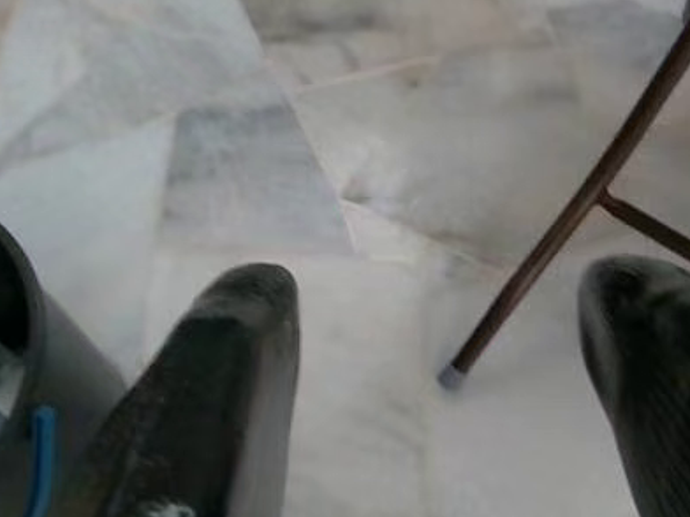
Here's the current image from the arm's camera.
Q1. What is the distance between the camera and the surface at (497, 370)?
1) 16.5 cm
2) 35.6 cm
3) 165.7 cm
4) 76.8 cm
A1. 4

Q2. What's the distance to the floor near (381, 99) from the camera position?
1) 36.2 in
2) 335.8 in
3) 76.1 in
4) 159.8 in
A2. 1

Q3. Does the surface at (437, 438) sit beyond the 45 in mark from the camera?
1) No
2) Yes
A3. 1

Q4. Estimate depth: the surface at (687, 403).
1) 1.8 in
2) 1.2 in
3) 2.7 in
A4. 3

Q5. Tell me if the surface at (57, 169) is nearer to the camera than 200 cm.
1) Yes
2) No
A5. 1

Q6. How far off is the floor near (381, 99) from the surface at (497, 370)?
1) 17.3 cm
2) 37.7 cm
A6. 2

